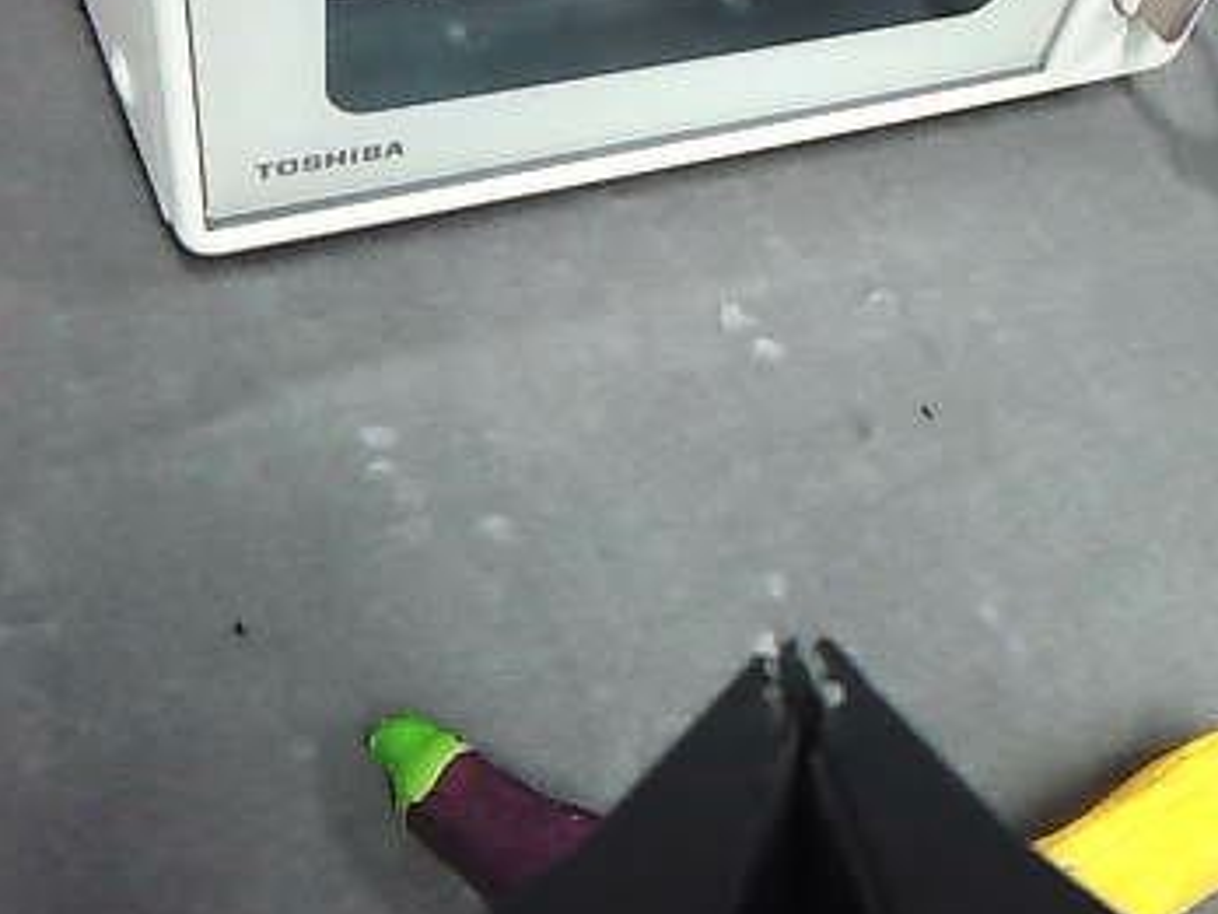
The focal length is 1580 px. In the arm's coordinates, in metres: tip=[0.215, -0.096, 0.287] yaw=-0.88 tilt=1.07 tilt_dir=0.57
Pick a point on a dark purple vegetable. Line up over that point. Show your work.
Dark purple vegetable: pixel (498, 828)
Spot straight below the gripper: below the image
Gap right in the image ≈ -0.021 m
Gap up in the image ≈ 0.102 m
Image right, in the arm's axes = (cos(yaw), sin(yaw)) = (cos(-0.88), sin(-0.88)) = (0.637, -0.771)
Image up, in the arm's axes = (-sin(yaw), cos(yaw)) = (0.771, 0.637)
Move = gap right · image right + gap up · image up = -0.021 · (0.637, -0.771) + 0.102 · (0.771, 0.637) = (0.065, 0.081) m
New position = tip + move = (0.215, -0.096) + (0.065, 0.081) = (0.280, -0.015) m
Distance to move = √(0.065² + 0.081²) = 0.104 m
Lined up before moving (within 0.02 m)? 0.104 ≥ 0.02, so no
